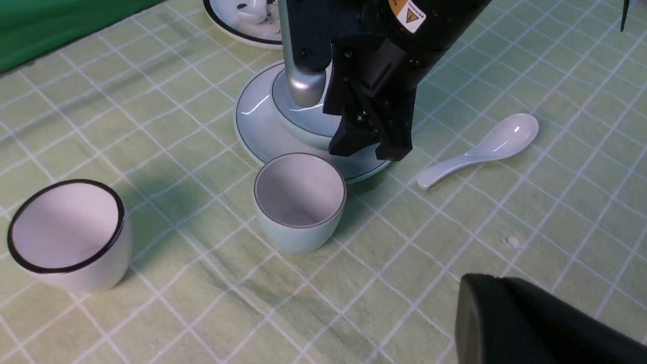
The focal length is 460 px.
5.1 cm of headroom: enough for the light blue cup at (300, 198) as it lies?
nope

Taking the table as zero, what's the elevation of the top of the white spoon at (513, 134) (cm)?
Its top is 3.1 cm up.

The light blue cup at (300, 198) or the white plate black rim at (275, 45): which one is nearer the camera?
The light blue cup.

